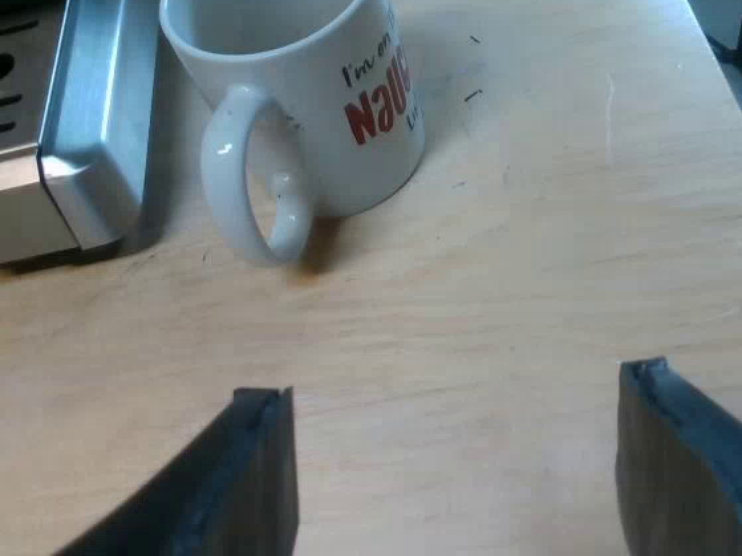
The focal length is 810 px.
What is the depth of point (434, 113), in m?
0.377
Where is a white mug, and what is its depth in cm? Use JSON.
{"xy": [297, 78], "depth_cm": 28.4}
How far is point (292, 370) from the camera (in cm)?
31.4
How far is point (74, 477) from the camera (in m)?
0.305
